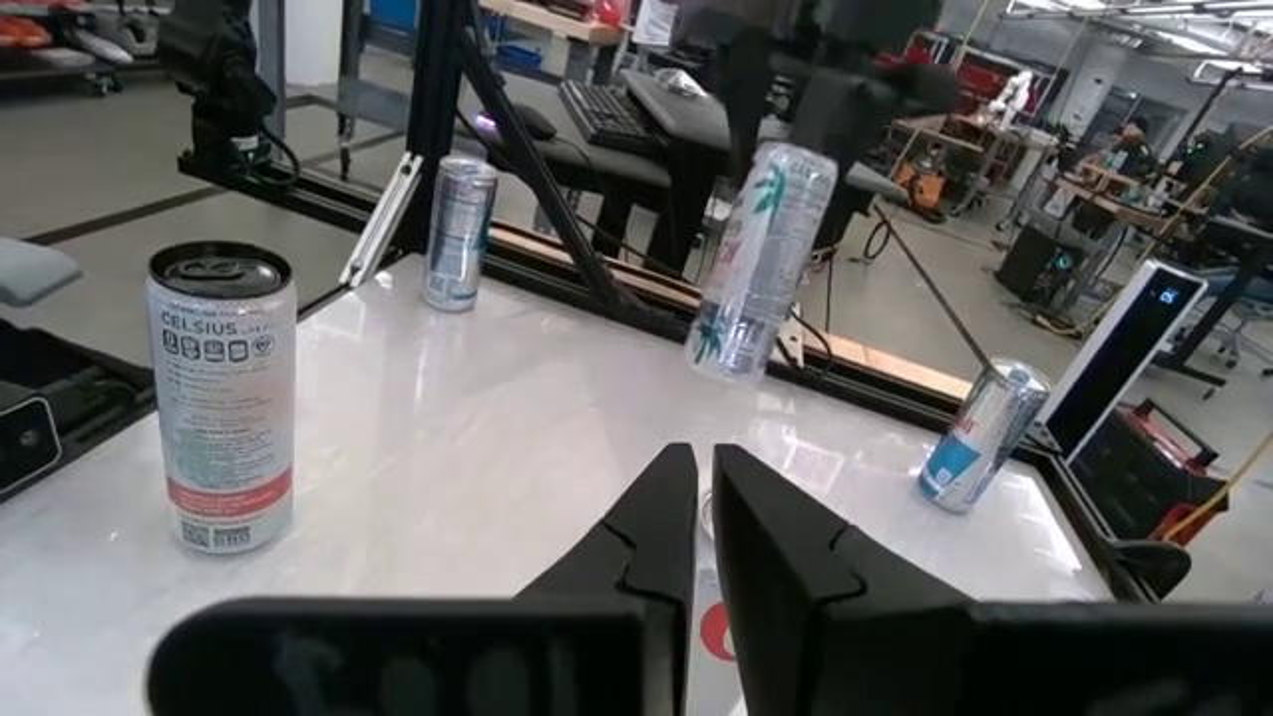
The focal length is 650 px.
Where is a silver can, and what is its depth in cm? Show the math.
Location: (466, 185)
Edges: (445, 308), (471, 157)
Apparent size = sqrt((471 - 445)^2 + (308 - 157)^2) = 153 px
Real size: about 14.2 cm
Depth = focal length * real size / apparent size = 650 * 14.2 / 153 = 60.3 cm
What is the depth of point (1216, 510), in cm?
181.7
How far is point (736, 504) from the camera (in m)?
0.084
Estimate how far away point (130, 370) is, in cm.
40.4
